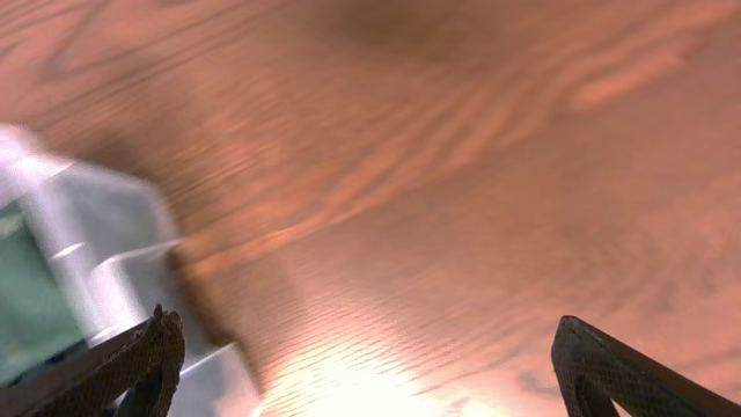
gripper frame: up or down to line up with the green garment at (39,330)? down
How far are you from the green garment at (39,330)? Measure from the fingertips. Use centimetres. 38.1 centimetres
